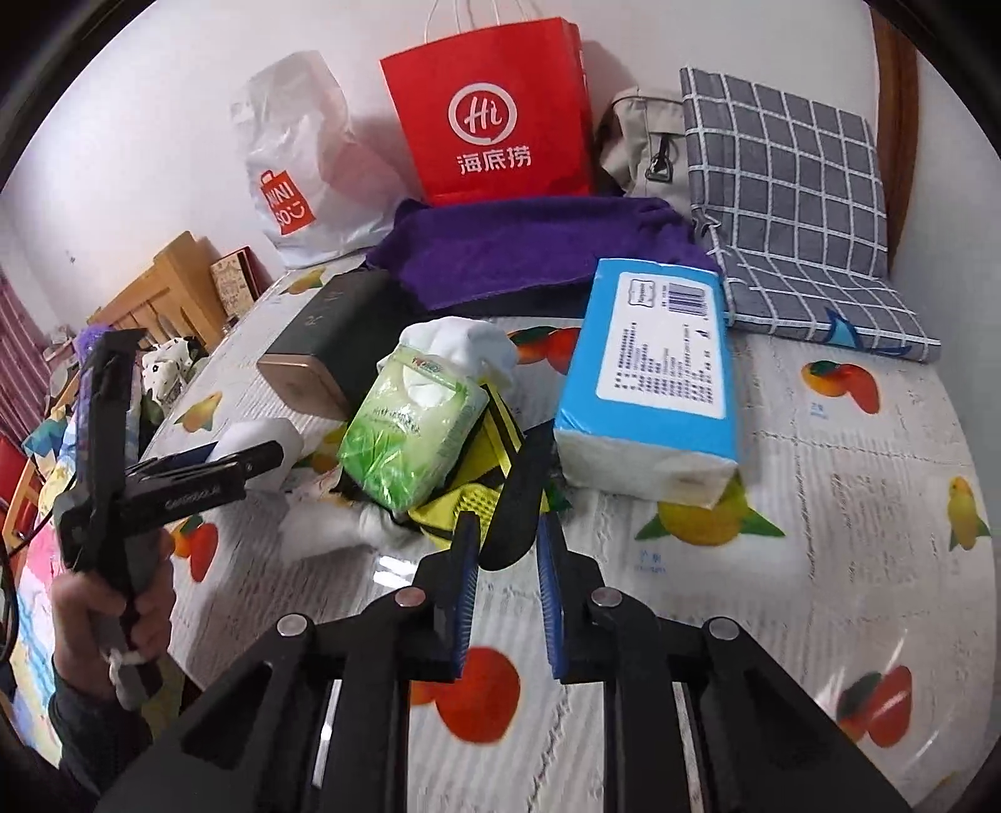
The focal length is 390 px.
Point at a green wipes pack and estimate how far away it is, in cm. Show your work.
Location: (405, 438)
Edges: (371, 496), (449, 363)
Size in the image = sqrt((449 - 371)^2 + (496 - 363)^2) = 154 px
Real size: about 8.0 cm
Distance = focal length * real size / size in the image = 390 * 8.0 / 154 = 20.3 cm
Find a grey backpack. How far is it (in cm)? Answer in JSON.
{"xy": [641, 131], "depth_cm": 33.5}
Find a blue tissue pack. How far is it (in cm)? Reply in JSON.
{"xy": [644, 416], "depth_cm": 17.0}
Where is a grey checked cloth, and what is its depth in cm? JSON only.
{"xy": [783, 173], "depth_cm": 25.9}
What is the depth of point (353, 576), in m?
0.204
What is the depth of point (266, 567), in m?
0.214
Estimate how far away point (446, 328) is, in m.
0.213
